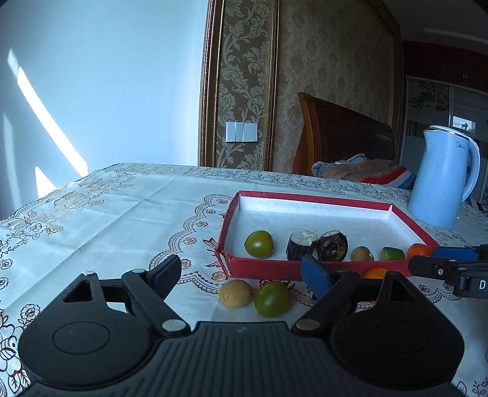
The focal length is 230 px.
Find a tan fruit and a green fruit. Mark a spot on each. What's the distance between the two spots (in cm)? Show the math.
Tan fruit: pixel (235, 293), depth ≈ 19.2 cm
Green fruit: pixel (258, 243), depth ≈ 26.3 cm
Offset in the image plane ≈ 4.2 cm
Depth offset = 26.3 − 19.2 = 7.1 cm
Straight-line distance = √(offset in the image plane² + depth offset²) = √(4.2² + 7.1²) = 8.2 cm
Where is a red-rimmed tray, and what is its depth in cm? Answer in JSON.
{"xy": [262, 268], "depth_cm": 22.5}
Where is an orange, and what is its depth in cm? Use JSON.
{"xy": [420, 250], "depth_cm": 24.0}
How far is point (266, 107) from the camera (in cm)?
105.4
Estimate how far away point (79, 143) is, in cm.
68.4
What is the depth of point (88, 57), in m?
0.580
